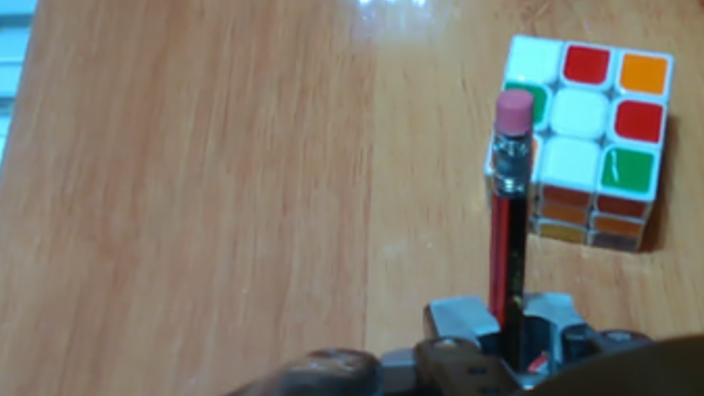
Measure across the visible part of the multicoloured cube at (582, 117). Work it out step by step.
True size ≈ 7.4 cm
Edges: (566, 240), (593, 44)
Apparent size = √((593 - 566)² + (240 - 44)²) = 198 px
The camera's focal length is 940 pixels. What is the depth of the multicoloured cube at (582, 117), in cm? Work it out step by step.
Depth = focal length × true size / apparent size = 940 × 7.4 / 198 = 35.1 cm
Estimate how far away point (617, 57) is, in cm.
32.7
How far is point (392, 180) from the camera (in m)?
0.381
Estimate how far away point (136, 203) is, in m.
0.396
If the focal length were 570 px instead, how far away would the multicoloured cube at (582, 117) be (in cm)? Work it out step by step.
Depth = focal length × true size / apparent size = 570 × 7.4 / 198 = 21.3 cm
